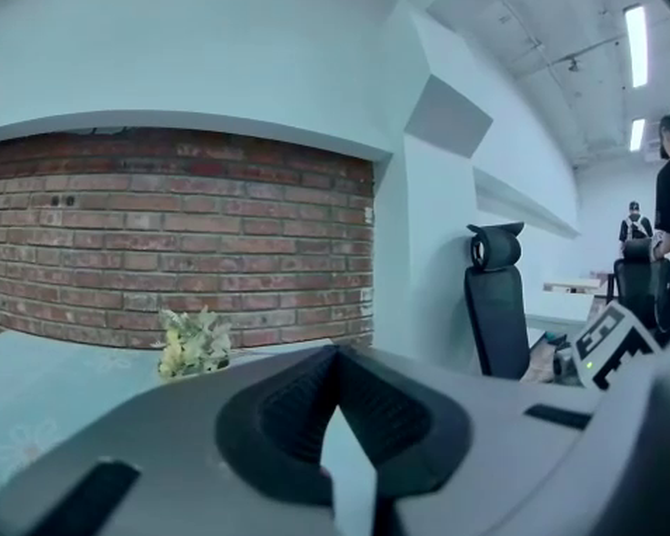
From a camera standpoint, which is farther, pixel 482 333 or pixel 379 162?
pixel 379 162

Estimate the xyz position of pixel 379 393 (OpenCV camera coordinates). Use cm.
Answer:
(1.8, 5.1, 7.9)

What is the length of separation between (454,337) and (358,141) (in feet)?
2.607

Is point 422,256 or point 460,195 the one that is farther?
point 460,195

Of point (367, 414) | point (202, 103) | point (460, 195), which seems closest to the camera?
point (367, 414)

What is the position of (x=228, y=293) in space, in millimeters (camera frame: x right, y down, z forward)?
(-319, 83, 602)

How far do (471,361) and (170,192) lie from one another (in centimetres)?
128.4

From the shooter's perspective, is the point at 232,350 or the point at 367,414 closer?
the point at 367,414

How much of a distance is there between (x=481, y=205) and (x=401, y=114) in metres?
0.887

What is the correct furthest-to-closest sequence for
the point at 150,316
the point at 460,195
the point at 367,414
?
the point at 460,195 → the point at 150,316 → the point at 367,414

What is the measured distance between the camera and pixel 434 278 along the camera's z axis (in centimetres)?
68.1

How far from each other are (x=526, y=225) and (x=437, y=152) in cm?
156.3

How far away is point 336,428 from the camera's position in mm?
337

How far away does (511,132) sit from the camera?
1.113 m

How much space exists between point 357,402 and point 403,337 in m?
0.644

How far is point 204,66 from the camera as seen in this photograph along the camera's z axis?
0.386 meters

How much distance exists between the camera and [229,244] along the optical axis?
0.596m

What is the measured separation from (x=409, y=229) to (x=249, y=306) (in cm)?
55.1

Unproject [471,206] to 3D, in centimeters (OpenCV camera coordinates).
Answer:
(56.7, -24.3, 76.1)

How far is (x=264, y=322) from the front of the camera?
0.652 meters

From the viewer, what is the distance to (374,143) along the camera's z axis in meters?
0.630

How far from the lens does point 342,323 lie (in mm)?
765

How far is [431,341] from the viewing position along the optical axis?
0.693m
